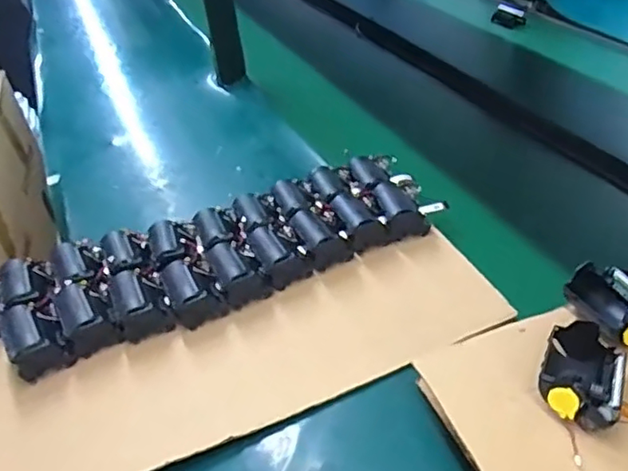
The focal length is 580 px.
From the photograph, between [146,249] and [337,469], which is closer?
[337,469]

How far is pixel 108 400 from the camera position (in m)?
0.531

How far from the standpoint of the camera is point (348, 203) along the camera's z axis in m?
0.643

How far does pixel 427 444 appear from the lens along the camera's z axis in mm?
450

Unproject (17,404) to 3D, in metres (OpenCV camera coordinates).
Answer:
(-0.258, 0.147, 0.529)

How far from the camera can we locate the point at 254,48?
98.8 cm

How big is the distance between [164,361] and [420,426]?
24.3cm

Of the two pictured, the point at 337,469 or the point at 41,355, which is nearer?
the point at 337,469

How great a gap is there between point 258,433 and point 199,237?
0.246 metres

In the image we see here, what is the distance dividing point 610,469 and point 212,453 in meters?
0.296

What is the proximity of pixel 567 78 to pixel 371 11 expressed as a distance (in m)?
0.659

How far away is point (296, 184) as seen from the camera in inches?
27.54

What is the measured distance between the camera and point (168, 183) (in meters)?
0.822

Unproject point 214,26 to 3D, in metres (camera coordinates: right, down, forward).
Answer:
(-0.158, -0.332, 0.942)

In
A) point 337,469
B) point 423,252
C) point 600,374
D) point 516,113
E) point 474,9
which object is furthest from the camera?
point 474,9

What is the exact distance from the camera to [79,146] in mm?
1015

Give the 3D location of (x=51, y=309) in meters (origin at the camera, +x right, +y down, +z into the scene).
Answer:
(-0.253, 0.071, 0.584)

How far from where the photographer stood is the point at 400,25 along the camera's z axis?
1679mm

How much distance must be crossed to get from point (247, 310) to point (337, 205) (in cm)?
15.0

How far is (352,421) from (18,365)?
29.7 centimetres

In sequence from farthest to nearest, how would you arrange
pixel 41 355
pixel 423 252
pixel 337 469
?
1. pixel 423 252
2. pixel 41 355
3. pixel 337 469

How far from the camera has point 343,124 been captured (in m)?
0.898

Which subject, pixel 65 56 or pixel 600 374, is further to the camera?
pixel 65 56
